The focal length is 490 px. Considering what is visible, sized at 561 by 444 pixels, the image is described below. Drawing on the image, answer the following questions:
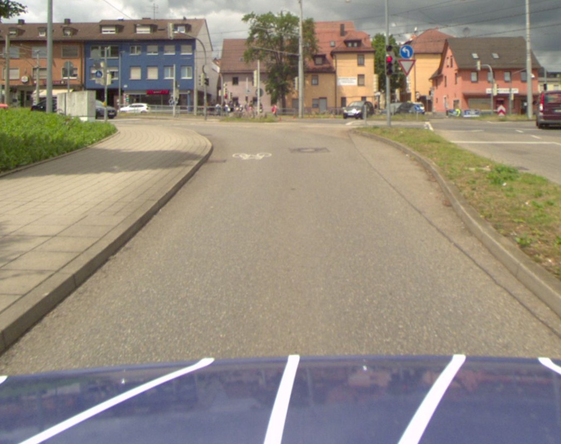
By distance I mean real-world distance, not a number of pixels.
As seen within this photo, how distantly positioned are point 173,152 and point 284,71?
47022 mm

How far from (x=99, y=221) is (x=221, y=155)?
793 cm

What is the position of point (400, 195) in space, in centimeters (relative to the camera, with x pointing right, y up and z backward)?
(202, 47, -825)

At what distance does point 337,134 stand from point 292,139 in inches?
106

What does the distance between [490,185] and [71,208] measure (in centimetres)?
646

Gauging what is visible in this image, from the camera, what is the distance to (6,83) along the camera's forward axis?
63.2 m

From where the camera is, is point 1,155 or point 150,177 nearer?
point 150,177

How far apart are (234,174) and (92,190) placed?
3328mm

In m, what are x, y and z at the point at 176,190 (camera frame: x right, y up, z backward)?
(-1.84, 0.60, -8.79)

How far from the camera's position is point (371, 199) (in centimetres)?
806

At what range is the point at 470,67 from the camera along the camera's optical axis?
59.4 m

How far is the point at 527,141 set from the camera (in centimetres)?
1674

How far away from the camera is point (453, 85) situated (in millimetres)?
63680

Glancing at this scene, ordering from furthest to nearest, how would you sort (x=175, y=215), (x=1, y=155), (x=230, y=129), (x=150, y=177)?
(x=230, y=129) > (x=1, y=155) > (x=150, y=177) > (x=175, y=215)

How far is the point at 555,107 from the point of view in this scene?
21.0m

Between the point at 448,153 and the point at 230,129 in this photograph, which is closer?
the point at 448,153

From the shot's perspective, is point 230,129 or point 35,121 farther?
point 230,129

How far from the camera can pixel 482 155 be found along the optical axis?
1321 centimetres

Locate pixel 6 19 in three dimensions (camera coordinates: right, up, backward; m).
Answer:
(-6.00, 4.38, -10.14)

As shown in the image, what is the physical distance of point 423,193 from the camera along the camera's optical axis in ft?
27.4

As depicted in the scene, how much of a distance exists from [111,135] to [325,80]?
46799 millimetres

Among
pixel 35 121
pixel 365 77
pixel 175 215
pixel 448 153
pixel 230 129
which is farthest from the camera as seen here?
pixel 365 77

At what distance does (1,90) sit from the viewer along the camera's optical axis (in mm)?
58677
